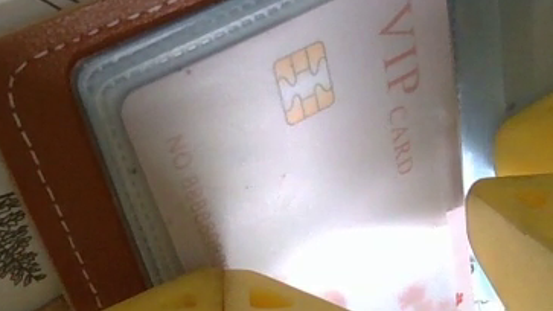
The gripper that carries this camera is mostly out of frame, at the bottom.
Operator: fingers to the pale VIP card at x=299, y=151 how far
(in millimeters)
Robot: 26 millimeters.
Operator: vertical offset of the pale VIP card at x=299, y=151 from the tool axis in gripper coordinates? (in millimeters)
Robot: 23 millimeters up.
